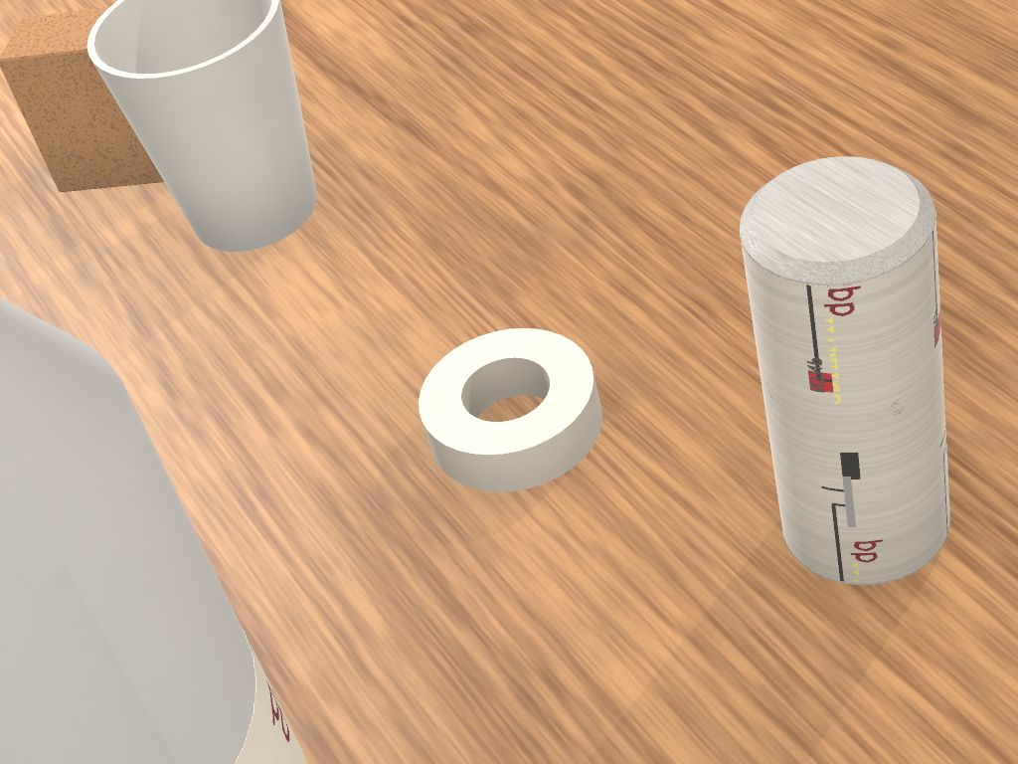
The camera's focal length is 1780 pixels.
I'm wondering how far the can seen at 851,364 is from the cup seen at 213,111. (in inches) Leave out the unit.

12.1

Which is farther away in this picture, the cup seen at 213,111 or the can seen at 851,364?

cup

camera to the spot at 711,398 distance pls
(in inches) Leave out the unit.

25.0

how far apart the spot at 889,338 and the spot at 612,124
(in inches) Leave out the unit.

11.8

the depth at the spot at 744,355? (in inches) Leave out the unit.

25.4

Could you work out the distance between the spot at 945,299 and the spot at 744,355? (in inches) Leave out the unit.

3.0

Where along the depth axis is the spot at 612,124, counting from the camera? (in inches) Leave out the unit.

30.0

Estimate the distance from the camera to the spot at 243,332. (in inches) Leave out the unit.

28.1

